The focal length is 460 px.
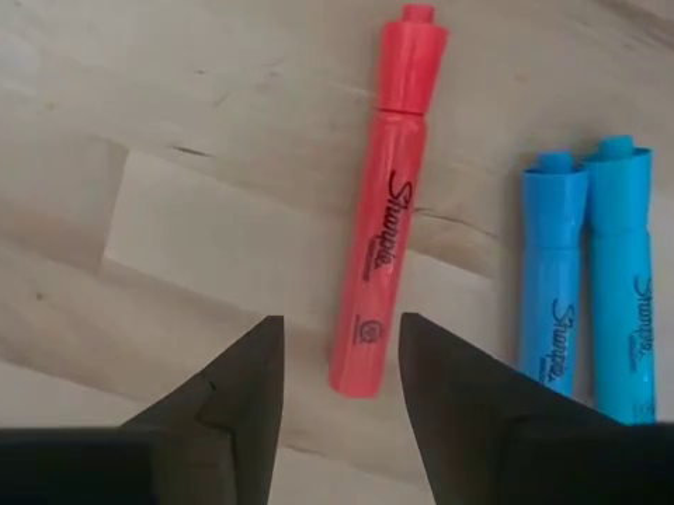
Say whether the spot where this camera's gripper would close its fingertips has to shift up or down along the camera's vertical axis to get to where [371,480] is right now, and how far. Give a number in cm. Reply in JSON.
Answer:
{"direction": "down", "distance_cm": 7.5}

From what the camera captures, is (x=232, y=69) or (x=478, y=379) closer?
(x=478, y=379)

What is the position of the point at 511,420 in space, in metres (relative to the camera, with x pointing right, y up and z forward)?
(0.023, -0.022, 0.062)

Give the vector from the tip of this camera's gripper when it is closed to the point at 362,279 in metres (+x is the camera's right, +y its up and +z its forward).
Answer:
(0.006, 0.011, 0.034)

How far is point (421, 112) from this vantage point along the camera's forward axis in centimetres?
13.2

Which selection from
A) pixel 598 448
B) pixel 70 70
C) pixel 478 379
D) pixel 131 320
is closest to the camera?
pixel 598 448

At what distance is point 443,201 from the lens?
6.11 inches

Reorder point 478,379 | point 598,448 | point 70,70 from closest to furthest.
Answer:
point 598,448
point 478,379
point 70,70

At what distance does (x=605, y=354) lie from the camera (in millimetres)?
160

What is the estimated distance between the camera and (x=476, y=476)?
0.236 feet

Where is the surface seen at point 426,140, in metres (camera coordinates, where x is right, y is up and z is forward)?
(0.026, 0.033, 0.137)

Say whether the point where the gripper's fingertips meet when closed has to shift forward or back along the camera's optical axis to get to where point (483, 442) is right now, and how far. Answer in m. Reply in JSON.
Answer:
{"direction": "back", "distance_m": 0.040}

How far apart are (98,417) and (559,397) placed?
0.167 meters

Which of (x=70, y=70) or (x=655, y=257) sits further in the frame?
(x=655, y=257)

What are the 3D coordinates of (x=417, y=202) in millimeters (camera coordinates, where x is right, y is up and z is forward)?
(27, 17, 155)

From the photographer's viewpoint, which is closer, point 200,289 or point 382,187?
point 382,187

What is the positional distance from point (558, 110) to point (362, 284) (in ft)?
0.273

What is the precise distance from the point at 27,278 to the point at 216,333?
69mm

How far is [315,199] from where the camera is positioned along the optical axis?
15.2 cm

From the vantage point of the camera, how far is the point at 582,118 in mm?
151

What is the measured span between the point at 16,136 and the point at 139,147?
40 millimetres

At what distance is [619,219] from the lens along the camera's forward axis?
144 millimetres

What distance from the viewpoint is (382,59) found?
13.1 cm

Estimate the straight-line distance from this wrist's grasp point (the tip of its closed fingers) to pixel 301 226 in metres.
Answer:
0.055

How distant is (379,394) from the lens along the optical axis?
176 millimetres

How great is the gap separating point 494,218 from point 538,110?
0.119ft

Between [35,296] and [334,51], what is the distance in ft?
0.436
